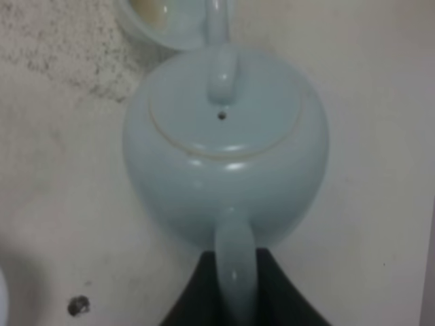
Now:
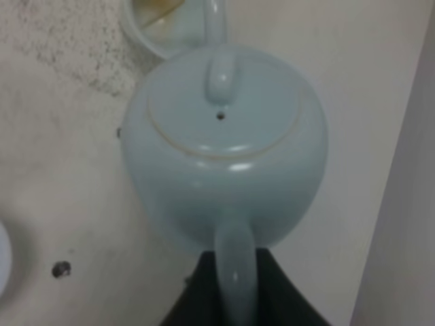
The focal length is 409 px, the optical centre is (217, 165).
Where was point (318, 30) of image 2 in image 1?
[338, 12]
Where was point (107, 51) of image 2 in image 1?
[106, 52]
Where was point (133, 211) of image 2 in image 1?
[154, 230]
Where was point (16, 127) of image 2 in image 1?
[11, 146]
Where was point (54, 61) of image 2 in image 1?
[47, 68]
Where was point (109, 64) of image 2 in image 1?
[110, 67]
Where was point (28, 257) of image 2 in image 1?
[38, 294]
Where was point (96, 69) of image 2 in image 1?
[96, 74]
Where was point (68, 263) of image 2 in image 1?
[86, 298]
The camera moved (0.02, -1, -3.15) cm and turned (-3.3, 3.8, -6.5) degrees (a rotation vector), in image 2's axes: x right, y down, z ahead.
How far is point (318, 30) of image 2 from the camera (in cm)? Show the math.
Match in image 1: (338, 12)
Lens distortion: small
Without the rotation = (338, 12) rotated by (3.3, -3.8, 6.5) degrees = (329, 1)
Parallax in y = 1 - 30 = -29 px
Pixels from centre = 1 - 165 = -164 px
Depth = (focal length × move down - pixels from centre × move ahead) / parallax = (409 × (-1) - (-164) × (-3.15)) / (-29) = (-409 - 516.6) / (-29) = -925.6 / (-29) = 31.9 cm
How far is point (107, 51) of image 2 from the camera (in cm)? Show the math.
Match in image 1: (106, 52)
Lens distortion: small
Without the rotation = (106, 52) rotated by (3.3, -3.8, 6.5) degrees = (89, 10)
Parallax in y = 10 - 51 = -41 px
Pixels from centre = 10 - 165 = -155 px
Depth = (focal length × move down - pixels from centre × move ahead) / parallax = (409 × (-1) - (-155) × (-3.15)) / (-41) = (-409 - 488.25) / (-41) = -897.25 / (-41) = 21.9 cm
